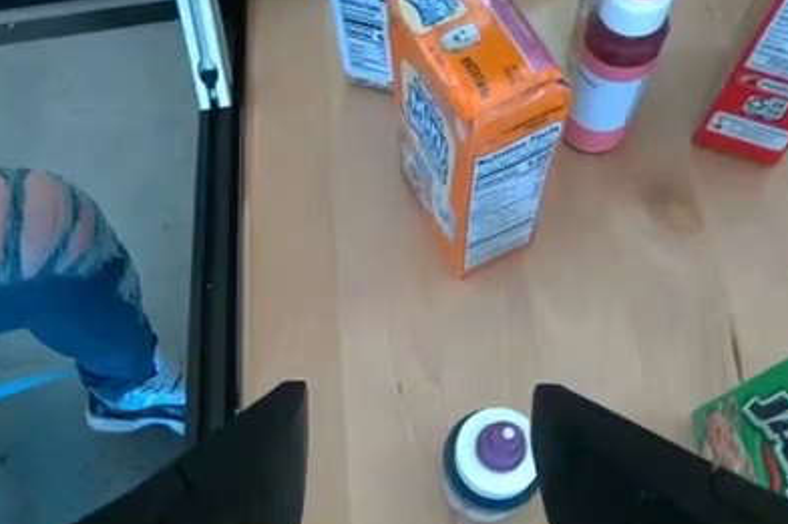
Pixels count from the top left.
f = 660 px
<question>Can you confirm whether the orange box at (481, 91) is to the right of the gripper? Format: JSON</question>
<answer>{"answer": true}</answer>
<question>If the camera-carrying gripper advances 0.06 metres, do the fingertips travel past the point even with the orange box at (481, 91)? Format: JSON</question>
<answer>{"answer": false}</answer>
